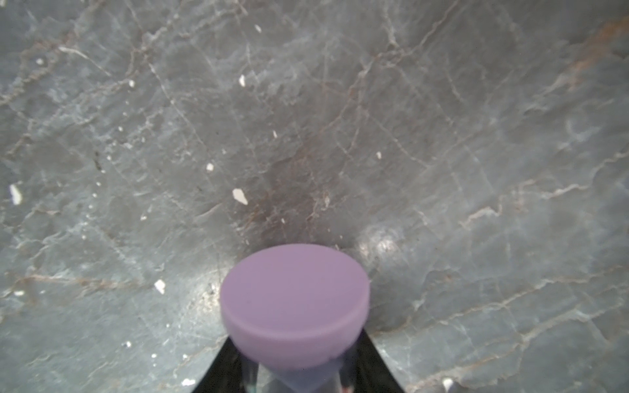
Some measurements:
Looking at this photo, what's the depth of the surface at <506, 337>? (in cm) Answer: 10.0
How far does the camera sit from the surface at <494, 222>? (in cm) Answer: 8.8
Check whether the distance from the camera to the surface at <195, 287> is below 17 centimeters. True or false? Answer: True
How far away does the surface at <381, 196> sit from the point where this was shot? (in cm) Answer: 8.5
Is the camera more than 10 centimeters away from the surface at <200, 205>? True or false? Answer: False
